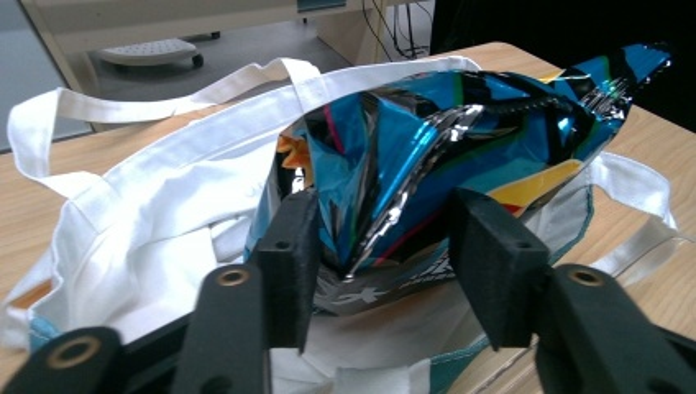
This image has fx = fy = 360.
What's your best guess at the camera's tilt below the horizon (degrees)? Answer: 46
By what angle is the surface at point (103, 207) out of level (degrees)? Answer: 59
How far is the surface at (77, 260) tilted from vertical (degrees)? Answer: 2
